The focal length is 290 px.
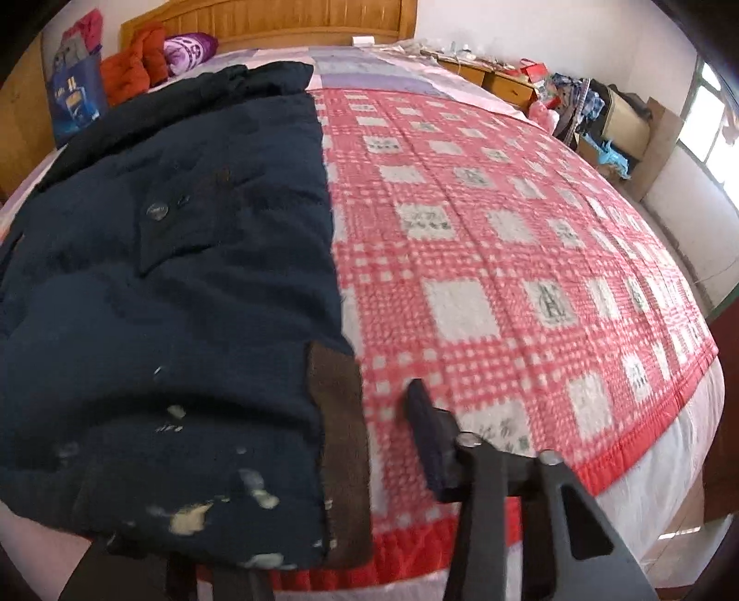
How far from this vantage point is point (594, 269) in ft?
0.66

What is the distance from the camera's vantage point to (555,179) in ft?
1.00

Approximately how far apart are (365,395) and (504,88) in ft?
6.85

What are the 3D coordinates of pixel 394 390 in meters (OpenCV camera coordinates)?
(0.015, 0.037, 0.130)

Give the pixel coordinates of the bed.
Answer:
[693,444]

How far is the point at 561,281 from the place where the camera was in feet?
0.60

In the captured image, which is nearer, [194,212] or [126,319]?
[126,319]

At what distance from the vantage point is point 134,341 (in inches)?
3.67

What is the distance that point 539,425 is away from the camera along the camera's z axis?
0.12 m

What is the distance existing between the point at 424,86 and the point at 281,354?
2.420ft

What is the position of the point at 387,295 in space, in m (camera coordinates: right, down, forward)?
(0.014, -0.009, 0.159)

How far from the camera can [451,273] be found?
0.17m

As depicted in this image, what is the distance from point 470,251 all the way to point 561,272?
0.09 meters

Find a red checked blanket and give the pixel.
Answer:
(485, 259)

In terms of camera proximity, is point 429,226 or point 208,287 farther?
point 429,226

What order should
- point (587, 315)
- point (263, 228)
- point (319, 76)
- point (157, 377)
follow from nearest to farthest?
point (157, 377) → point (263, 228) → point (587, 315) → point (319, 76)

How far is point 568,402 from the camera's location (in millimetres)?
131

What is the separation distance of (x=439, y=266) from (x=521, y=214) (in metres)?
0.13

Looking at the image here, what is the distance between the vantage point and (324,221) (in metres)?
0.15
